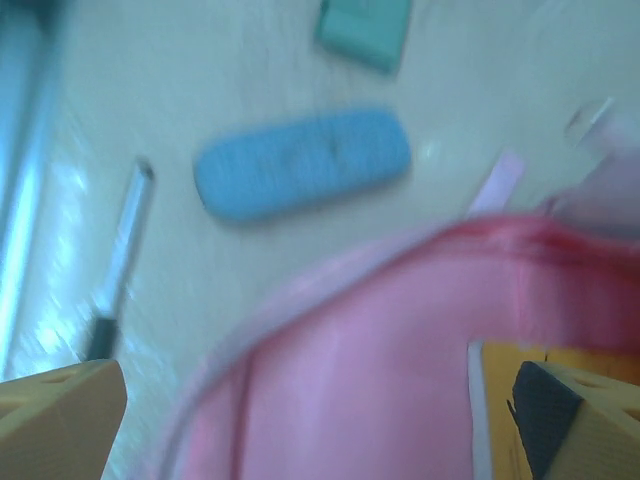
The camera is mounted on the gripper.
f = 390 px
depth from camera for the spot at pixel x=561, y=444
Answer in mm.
About 78 mm.

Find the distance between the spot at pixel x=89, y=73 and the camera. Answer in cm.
27.7 cm or so.

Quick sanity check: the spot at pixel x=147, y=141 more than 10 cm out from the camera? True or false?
true

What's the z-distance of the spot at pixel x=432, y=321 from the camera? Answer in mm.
I'd estimate 288 mm.

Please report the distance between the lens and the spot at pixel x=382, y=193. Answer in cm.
I'd say 30.9 cm.

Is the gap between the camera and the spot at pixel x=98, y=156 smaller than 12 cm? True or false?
false

